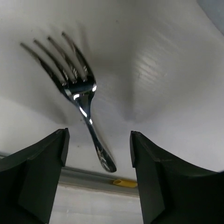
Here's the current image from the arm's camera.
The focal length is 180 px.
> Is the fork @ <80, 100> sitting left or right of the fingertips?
Left, as far as I can tell.
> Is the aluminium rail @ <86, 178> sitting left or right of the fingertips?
Left, as far as I can tell.
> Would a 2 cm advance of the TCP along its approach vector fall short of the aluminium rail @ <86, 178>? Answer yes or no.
No.
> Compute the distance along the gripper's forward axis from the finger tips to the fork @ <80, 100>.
0.3 in or so.
